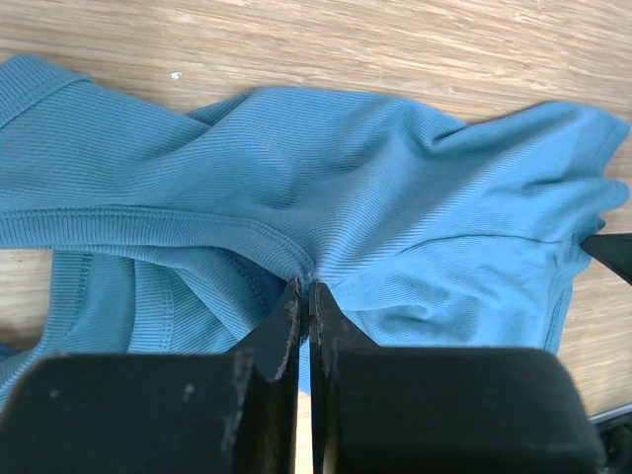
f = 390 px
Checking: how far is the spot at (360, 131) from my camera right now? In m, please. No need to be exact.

About 0.23 meters.

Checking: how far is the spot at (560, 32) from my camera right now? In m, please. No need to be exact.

About 0.27 meters.

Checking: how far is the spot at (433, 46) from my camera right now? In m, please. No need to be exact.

About 0.24 meters.

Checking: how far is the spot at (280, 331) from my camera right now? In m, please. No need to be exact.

About 0.09 meters.

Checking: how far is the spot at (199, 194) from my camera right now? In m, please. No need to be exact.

About 0.20 meters.

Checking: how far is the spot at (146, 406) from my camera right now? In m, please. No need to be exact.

About 0.03 meters.

